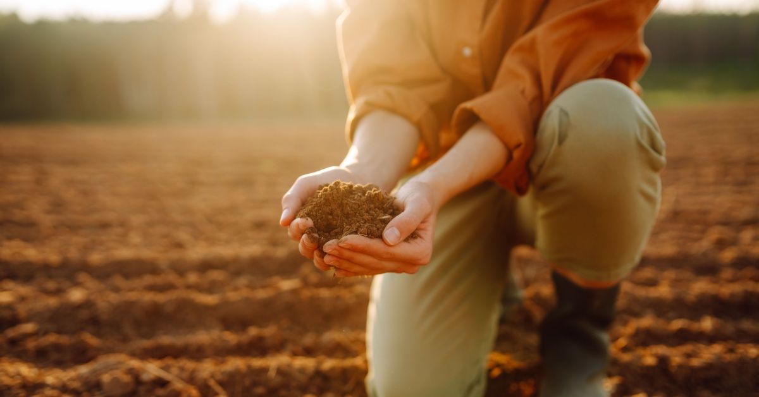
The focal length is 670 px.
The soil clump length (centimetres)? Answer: 11.0 cm
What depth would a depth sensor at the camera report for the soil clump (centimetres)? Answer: 72.0 cm
